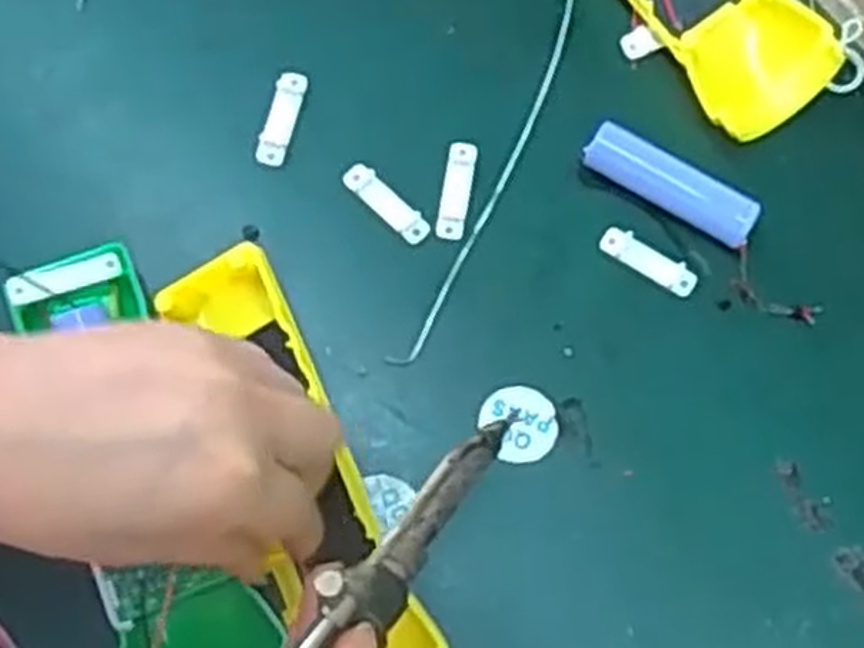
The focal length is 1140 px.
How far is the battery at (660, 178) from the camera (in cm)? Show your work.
Edge pixels: (588, 141), (753, 231)
True size ~ 6.9 cm
Size in the image = sqrt((753 - 588)**2 + (231 - 141)**2) = 188 px
Depth = focal length * true size / size in the image = 1140 * 6.9 / 188 = 41.8 cm
